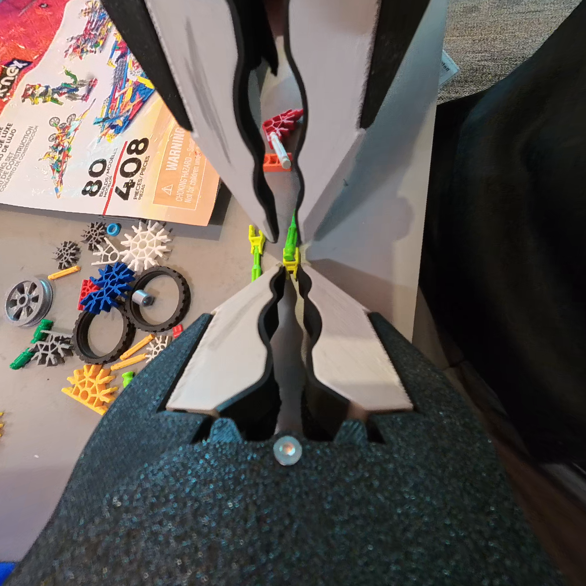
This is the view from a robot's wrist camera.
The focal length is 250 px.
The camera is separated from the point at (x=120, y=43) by 22.4 centimeters.
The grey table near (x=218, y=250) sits 16.7 centimeters from the camera.
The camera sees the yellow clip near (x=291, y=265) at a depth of 14.7 centimeters.
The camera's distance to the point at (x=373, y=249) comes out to 14.7 centimeters.
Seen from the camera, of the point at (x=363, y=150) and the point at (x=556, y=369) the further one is the point at (x=363, y=150).
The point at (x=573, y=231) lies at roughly 10.9 centimeters from the camera.
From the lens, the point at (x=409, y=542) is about 4.0 centimeters away.
